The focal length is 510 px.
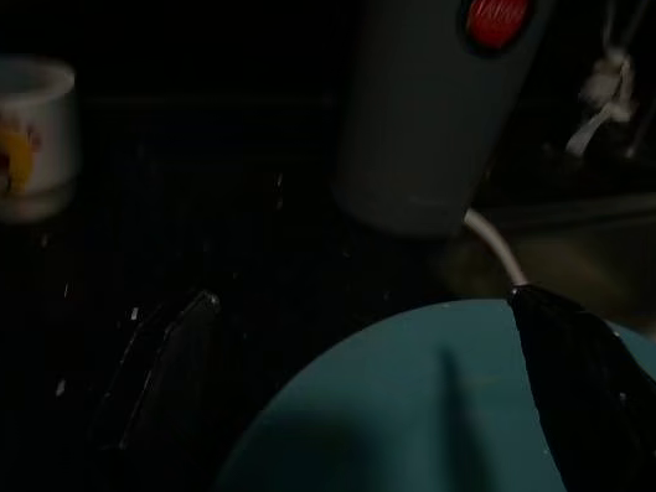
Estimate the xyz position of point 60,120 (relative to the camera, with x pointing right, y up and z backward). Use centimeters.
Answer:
(-16.0, 7.5, -29.9)

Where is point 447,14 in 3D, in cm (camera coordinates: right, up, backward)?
(6.7, 13.0, -28.0)

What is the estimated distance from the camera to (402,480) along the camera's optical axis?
6.14 inches

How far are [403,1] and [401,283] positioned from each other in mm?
174

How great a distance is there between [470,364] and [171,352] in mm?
115

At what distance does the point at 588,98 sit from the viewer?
1.628 feet

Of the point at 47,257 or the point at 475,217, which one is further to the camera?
the point at 475,217

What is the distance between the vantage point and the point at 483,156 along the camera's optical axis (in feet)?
1.146

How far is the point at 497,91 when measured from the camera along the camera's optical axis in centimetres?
31.2

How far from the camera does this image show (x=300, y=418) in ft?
0.469

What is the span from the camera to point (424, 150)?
0.336 meters

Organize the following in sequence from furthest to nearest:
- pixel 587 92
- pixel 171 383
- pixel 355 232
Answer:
pixel 587 92 → pixel 355 232 → pixel 171 383

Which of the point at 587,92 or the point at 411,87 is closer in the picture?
the point at 411,87

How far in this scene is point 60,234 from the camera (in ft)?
1.021

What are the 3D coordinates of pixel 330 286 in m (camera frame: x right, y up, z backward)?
(0.002, -0.026, -0.324)

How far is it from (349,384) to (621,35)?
480 mm

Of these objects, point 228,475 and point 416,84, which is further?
point 416,84

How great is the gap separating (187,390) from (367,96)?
0.890 ft

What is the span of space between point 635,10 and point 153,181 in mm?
452

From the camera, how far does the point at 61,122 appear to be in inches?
11.80

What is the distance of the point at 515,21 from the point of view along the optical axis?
0.281 m

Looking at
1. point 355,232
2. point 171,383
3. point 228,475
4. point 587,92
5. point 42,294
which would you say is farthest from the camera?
point 587,92

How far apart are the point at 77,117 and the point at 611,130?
48.8cm
